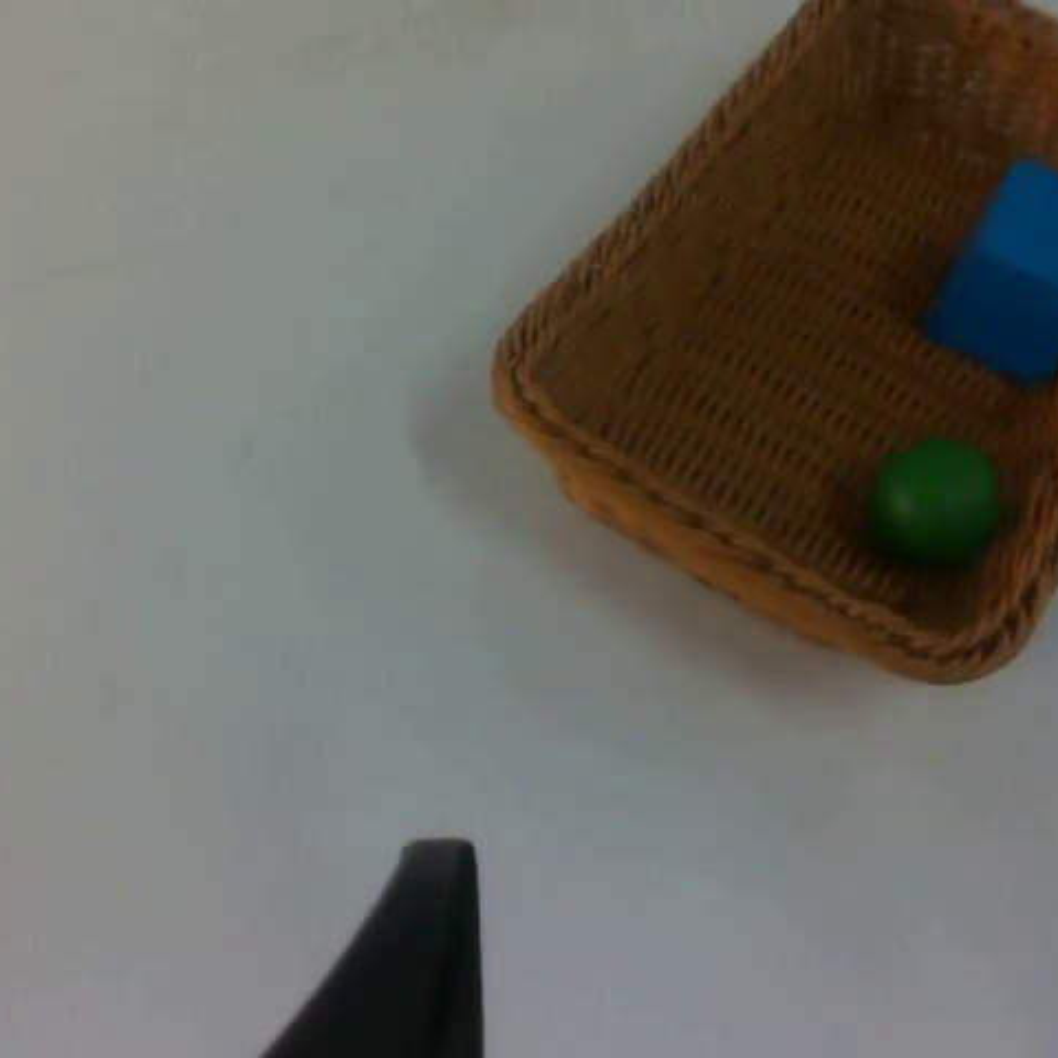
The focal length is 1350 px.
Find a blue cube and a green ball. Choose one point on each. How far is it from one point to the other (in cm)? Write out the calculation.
Blue cube: pixel (1026, 292), depth: about 48.4 cm
Green ball: pixel (937, 490), depth: about 44.6 cm
Difference across the image: about 8.4 cm
Depth difference = 48.4 - 44.6 = 3.8 cm
Total distance = sqrt(difference across the image^2 + depth difference^2) = sqrt(8.4^2 + 3.8^2) = 9.2 cm
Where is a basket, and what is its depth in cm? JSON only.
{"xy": [717, 375], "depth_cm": 51.1}
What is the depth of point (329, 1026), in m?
0.086
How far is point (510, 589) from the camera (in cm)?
47.7
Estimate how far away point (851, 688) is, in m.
0.467
